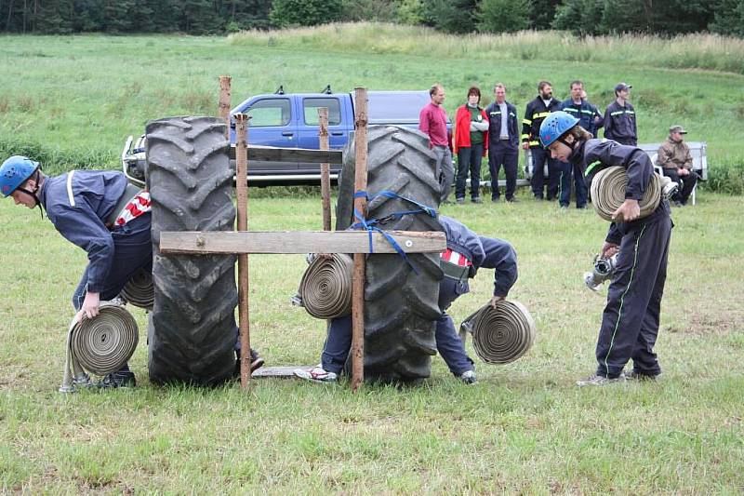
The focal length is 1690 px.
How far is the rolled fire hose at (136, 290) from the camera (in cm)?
1312.3
